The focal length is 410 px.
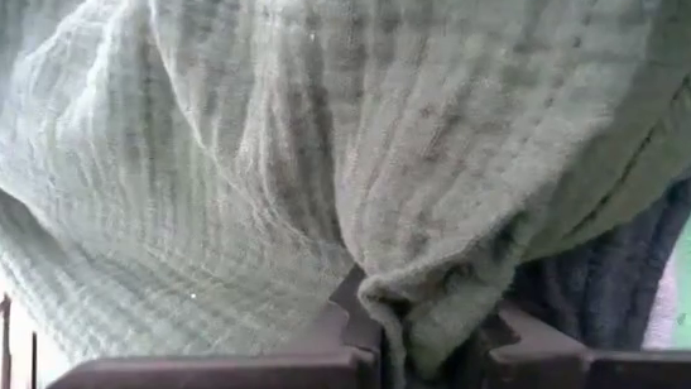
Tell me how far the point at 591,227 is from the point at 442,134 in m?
0.034

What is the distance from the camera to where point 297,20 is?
0.270ft

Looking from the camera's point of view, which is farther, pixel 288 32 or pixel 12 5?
pixel 12 5

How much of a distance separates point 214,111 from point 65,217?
0.078 m

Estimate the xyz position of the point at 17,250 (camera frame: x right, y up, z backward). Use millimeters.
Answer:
(-118, -20, -148)

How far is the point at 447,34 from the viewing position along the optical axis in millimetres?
73

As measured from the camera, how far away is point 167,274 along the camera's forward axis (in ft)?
0.422

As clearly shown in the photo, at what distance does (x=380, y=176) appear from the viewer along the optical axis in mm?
80

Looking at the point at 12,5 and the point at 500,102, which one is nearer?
the point at 500,102

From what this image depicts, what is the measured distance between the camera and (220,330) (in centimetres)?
11.7

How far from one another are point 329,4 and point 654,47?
0.182 ft

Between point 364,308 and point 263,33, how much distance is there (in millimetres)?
65

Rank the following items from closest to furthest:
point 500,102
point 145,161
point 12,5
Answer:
point 500,102 < point 145,161 < point 12,5

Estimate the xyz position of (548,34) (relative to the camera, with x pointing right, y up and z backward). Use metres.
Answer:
(0.034, 0.026, -0.066)

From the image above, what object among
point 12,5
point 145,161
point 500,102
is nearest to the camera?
point 500,102

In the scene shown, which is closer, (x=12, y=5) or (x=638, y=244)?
(x=638, y=244)

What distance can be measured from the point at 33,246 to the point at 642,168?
18.4 cm

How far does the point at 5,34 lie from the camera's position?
6.63 inches

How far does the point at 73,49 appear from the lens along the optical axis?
138 millimetres

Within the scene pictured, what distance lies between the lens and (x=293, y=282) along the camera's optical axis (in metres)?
0.110

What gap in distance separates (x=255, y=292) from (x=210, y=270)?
0.017 m

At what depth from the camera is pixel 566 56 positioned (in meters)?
0.066

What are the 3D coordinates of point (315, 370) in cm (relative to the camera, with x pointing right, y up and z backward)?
(-0.2, -1.5, -3.4)
